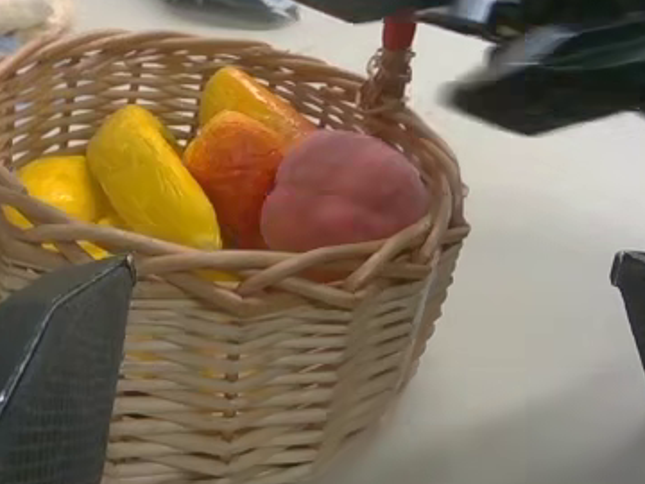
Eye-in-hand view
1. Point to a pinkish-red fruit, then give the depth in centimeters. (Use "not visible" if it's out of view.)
(346, 192), 26 centimeters
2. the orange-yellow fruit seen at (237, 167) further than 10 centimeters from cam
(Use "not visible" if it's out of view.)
yes
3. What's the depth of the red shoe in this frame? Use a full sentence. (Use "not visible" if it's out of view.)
not visible
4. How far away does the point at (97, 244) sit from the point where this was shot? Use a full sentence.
Along the camera's viewing axis, the point at (97, 244) is 18 centimeters out.
